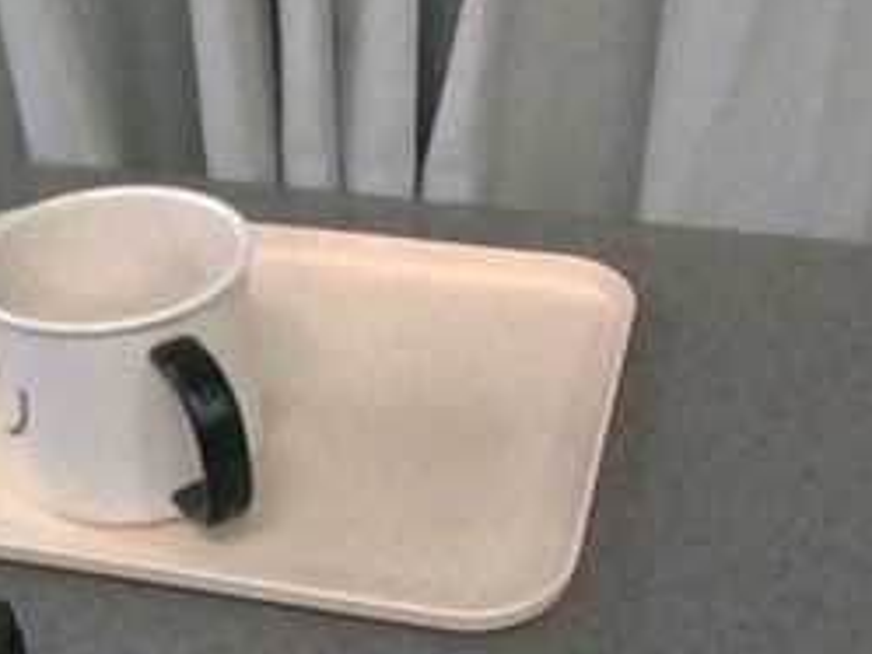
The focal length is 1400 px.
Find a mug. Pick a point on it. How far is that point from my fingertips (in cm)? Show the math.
Where the fingertips would meet: pixel (597, 651), depth ≈ 10.0 cm
Mug: pixel (110, 288), depth ≈ 50.3 cm
Forward = object depth − fingertip depth = 50.3 − 10.0 = 40.3 cm
Right of the fingertips ≈ -14.4 cm
Down from the fingertips ≈ -4.1 cm
Total distance = √(forward² + right² + down²) = √(40.3² + (-14.4)² + (-4.1)²) = 43.0 cm
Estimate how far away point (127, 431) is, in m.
0.448
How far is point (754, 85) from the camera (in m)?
0.616
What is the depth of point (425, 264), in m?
0.629
